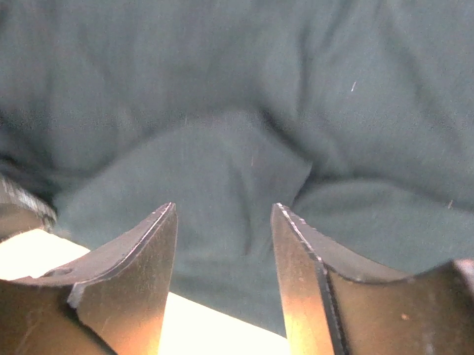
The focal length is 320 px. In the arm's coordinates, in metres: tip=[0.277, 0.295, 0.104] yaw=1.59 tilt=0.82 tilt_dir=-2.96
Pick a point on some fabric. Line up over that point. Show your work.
Fabric: pixel (345, 109)
Going straight down, the gripper lands at: (245, 190)
Gap right in the image ~ 0.069 m
Gap up in the image ~ 0.057 m
Image right, in the arm's axes = (cos(yaw), sin(yaw)) = (cos(1.59), sin(1.59)) = (-0.019, 1.000)
Image up, in the arm's axes = (-sin(yaw), cos(yaw)) = (-1.000, -0.019)
Move = gap right * image right + gap up * image up = 0.069 * (-0.019, 1.000) + 0.057 * (-1.000, -0.019) = (-0.058, 0.068) m
Target = tip + move = (0.277, 0.295) + (-0.058, 0.068) = (0.219, 0.363) m
Length of the move = sqrt((-0.058)**2 + 0.068**2) = 0.089 m
Lined up already (within 0.02 m)? 0.089 >= 0.02, so no
